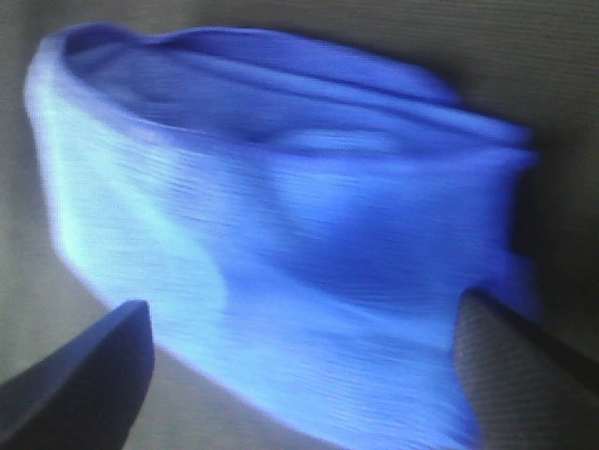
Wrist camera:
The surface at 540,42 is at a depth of 11.7 cm.
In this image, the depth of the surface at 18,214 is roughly 30.3 cm.
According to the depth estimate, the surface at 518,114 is 12.3 cm from the camera.
